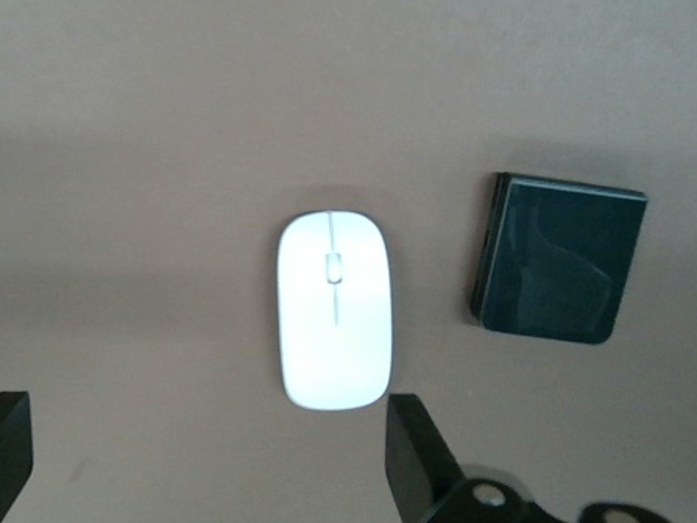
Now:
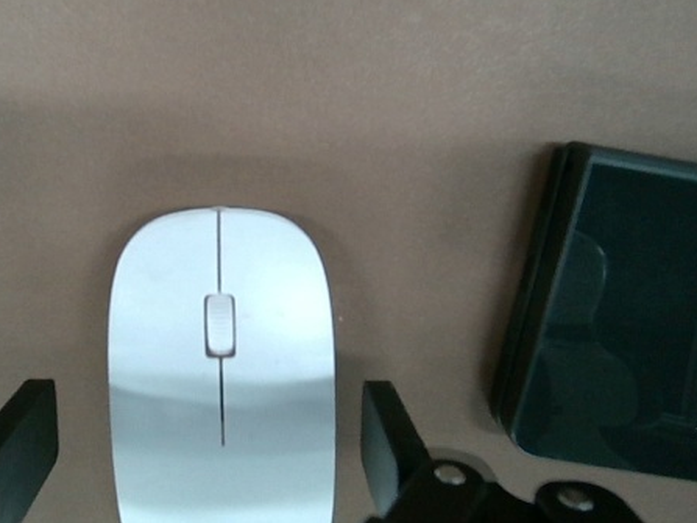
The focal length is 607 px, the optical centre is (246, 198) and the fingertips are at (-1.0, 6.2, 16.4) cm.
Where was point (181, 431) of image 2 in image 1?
[316, 318]
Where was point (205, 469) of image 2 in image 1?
[327, 334]
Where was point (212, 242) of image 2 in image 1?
[327, 228]
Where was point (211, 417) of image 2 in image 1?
[330, 310]
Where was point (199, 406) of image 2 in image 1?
[324, 305]
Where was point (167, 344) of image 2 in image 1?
[307, 278]
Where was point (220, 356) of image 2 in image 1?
[334, 283]
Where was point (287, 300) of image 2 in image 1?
[366, 255]
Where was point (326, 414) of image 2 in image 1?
[387, 316]
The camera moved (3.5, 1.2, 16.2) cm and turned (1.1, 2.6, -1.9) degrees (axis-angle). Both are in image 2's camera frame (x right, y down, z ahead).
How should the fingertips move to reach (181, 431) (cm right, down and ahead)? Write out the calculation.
In image 1: (316, 318)
Lens distortion: small
Corrected for the turn = (316, 318) rotated by (-1.1, -2.6, 1.9) degrees = (284, 331)
Parallax in x = 284 − 181 = 103 px
Pixels from centre = 284 − 246 = 38 px
Depth = (focal length × move right − pixels from centre × move ahead) ÷ parallax = (607 × 3.5 − 38 × 16.2) ÷ 103 = (2124.5 − 615.6) ÷ 103 = 1508.9 ÷ 103 = 14.6 cm
Right of the camera = (x − centre x) × depth ÷ focal length = (181 − 246) × 14.6 ÷ 607 = -1.6 cm
Down from the camera = (y − centre y) × depth ÷ focal length = (431 − 198) × 14.6 ÷ 607 = 5.6 cm
Offset = (right, down, depth) − fingertips = (-1.6, 5.6, 14.6) − (-1.0, 6.2, 16.4) = (-0.6, -0.6, -1.8) cm
Would closing now pinch that exact spot? yes
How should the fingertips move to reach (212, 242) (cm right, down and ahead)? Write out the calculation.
In image 1: (327, 228)
Lens distortion: small
Corrected for the turn = (327, 228) rotated by (-1.1, -2.6, 1.9) degrees = (298, 242)
Parallax in x = 298 − 212 = 86 px
Pixels from centre = 298 − 246 = 52 px
Depth = (focal length × move right − pixels from centre × move ahead) ÷ parallax = (607 × 3.5 − 52 × 16.2) ÷ 86 = (2124.5 − 842.4) ÷ 86 = 1282.1 ÷ 86 = 14.9 cm
Right of the camera = (x − centre x) × depth ÷ focal length = (212 − 246) × 14.9 ÷ 607 = -0.8 cm
Down from the camera = (y − centre y) × depth ÷ focal length = (242 − 198) × 14.9 ÷ 607 = 1.1 cm
Offset = (right, down, depth) − fingertips = (-0.8, 1.1, 14.9) − (-1.0, 6.2, 16.4) = (0.2, -5.1, -1.5) cm
Would closing now pinch that exact spot? no
